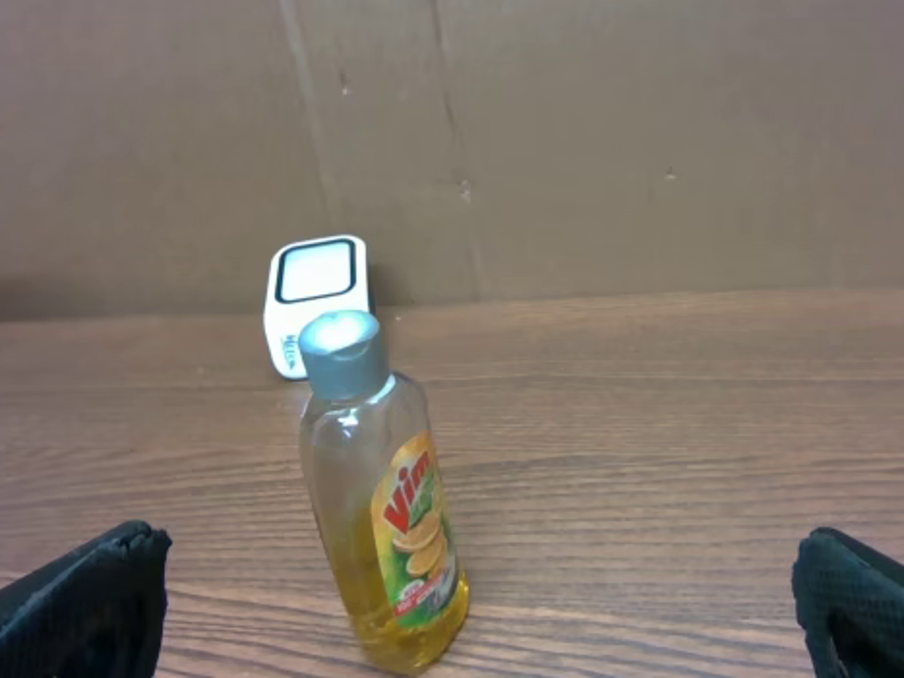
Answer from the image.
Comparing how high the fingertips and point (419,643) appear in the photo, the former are higher.
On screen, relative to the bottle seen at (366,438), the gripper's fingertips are lower.
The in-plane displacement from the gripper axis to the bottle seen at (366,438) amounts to 5 cm to the left and 7 cm down.
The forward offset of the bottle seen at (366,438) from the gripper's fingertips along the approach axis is 13 cm.
